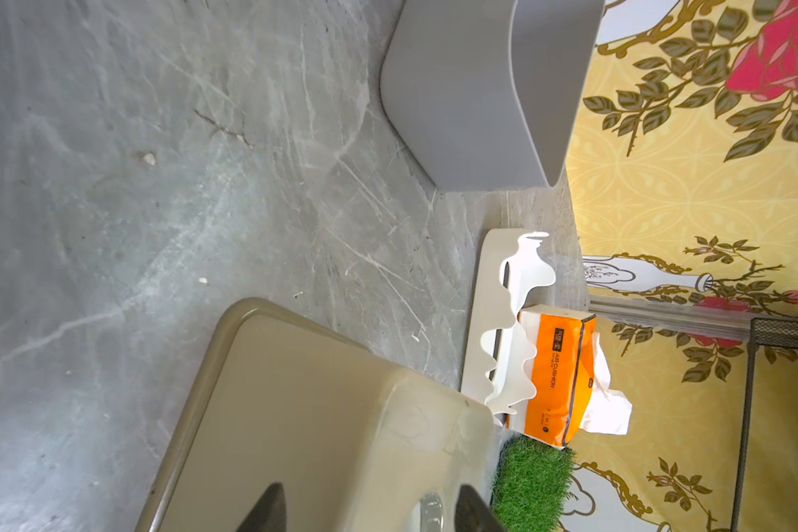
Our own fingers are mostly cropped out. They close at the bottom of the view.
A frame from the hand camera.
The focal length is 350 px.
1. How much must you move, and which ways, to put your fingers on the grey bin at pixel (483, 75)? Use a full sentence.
The end effector reaches the grey bin at pixel (483, 75) with its fingertips after moving 6.0 cm right, 10.5 cm up and 14.6 cm forward.
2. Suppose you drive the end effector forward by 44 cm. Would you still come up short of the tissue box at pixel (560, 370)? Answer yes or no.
No
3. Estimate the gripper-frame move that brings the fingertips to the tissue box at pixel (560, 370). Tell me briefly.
Shift 24.2 cm right, 17.5 cm down and 29.2 cm forward.
